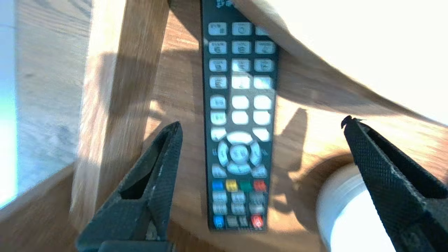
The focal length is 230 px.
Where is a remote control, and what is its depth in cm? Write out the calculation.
Position in the image: (240, 53)
Edges: (204, 116), (274, 114)
Size in the image = sqrt((274 - 204)^2 + (116 - 114)^2) = 70 px
True size ≈ 4.7 cm
Depth = focal length * true size / size in the image = 230 * 4.7 / 70 = 15.4 cm
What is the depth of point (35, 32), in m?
0.570
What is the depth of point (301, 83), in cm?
16.2
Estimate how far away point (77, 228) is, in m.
0.126
